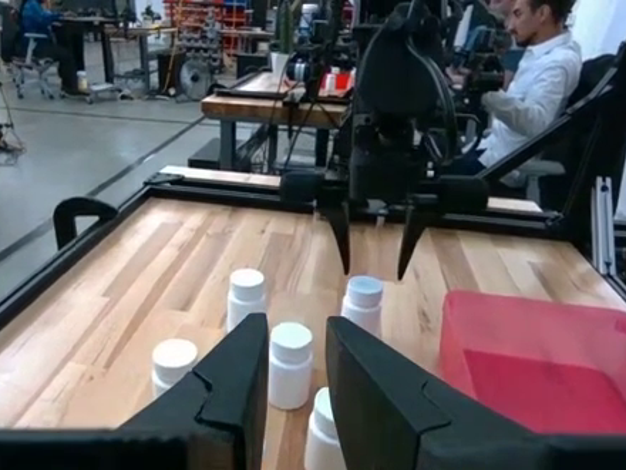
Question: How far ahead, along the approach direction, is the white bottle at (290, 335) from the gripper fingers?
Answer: 0.251m.

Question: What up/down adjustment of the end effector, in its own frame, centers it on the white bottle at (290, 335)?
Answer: 0.139m down.

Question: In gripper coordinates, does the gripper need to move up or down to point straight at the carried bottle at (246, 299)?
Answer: Down.

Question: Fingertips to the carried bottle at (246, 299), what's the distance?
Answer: 0.360m.

